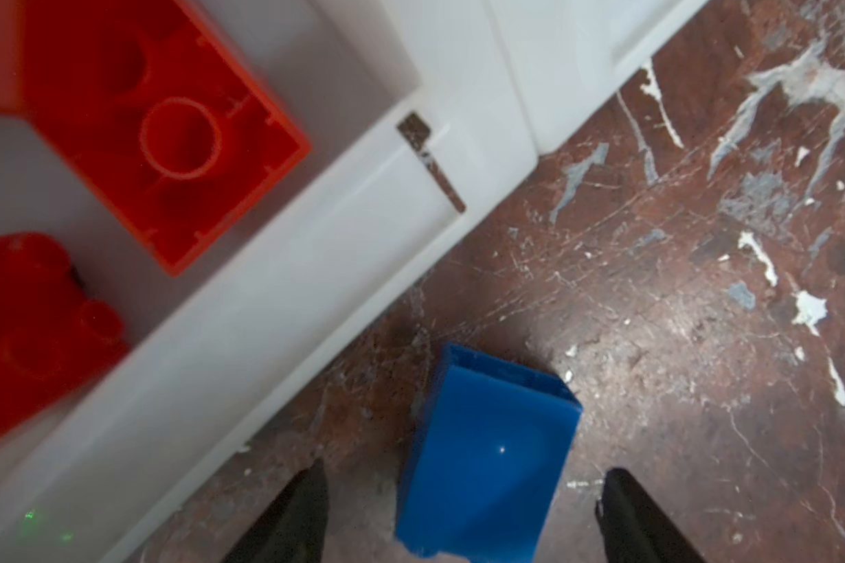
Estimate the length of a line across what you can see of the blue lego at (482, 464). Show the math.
Actual size ≈ 3.3 cm
Opposite edges: (413, 442), (556, 488)
Size in pixels = √((556 − 413)² + (488 − 442)²) = 150 px
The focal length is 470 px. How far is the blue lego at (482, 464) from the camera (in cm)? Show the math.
Distance from the camera = focal length × actual size / size in pixels = 470 × 3.3 / 150 = 10.3 cm
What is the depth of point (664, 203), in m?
0.117
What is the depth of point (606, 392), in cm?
12.0
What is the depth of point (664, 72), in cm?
11.4
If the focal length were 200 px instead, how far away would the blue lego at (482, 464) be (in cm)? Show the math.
Distance from the camera = focal length × actual size / size in pixels = 200 × 3.3 / 150 = 4.4 cm
